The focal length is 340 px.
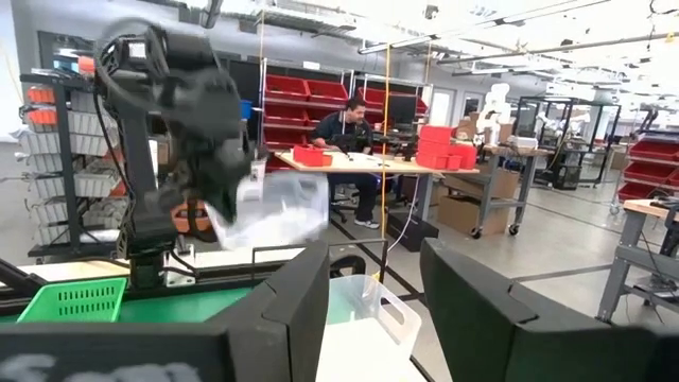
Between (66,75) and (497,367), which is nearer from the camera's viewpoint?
(497,367)

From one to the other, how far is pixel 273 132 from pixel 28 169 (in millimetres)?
2411

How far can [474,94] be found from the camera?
5.32 meters

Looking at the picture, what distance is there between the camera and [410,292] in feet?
7.74

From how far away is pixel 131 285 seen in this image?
0.61m

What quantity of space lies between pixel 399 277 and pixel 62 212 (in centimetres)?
234.5

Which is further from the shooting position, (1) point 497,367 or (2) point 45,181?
(2) point 45,181

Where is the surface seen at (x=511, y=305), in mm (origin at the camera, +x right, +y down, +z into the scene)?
(32, 21, 64)

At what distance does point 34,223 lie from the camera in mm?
2185

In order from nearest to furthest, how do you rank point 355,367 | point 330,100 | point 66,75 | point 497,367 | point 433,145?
point 497,367 → point 355,367 → point 66,75 → point 433,145 → point 330,100

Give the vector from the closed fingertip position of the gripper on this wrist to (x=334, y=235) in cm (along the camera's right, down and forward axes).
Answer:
(-7.1, 37.7, 308.7)

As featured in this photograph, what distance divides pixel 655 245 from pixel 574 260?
0.84 meters

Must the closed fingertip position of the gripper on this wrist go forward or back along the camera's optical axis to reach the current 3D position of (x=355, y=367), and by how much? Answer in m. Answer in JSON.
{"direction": "forward", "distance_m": 0.331}

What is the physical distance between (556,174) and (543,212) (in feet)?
3.34

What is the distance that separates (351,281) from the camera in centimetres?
51.8

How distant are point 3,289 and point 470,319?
76.5 cm

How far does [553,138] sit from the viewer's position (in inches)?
197.91

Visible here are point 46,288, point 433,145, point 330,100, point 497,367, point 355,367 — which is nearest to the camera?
point 497,367

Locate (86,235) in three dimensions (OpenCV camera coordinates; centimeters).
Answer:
(-172.6, 28.8, 229.6)

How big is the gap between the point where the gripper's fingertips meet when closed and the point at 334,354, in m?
0.41

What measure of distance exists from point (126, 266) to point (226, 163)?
1.328ft

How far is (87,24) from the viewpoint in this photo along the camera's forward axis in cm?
437.5

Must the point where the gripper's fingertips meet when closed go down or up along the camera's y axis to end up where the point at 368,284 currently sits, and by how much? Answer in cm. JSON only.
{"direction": "down", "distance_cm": 12.4}

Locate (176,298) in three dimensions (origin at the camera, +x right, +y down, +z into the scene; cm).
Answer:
(-29.8, 19.2, 61.6)

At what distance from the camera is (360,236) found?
10.547 feet

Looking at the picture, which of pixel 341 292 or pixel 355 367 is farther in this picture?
pixel 341 292

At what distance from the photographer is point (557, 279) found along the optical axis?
2.70 metres
